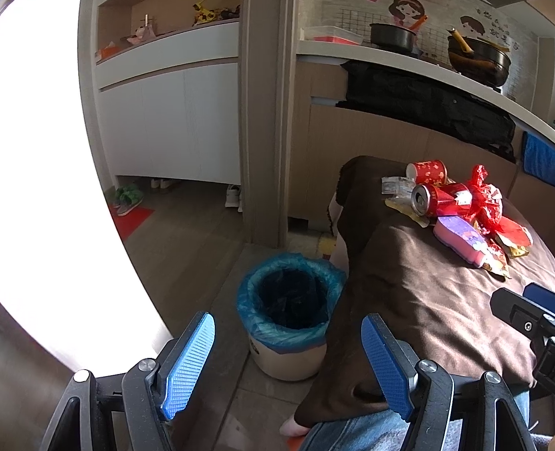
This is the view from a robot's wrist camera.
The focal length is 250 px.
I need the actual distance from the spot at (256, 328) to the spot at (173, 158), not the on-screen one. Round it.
114 centimetres.

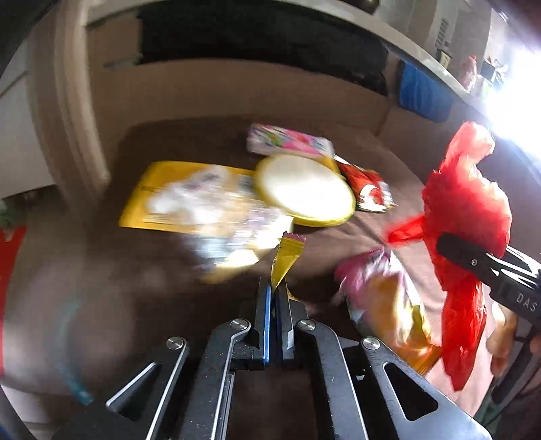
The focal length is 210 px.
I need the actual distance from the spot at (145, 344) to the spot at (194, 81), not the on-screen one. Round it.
56 centimetres.

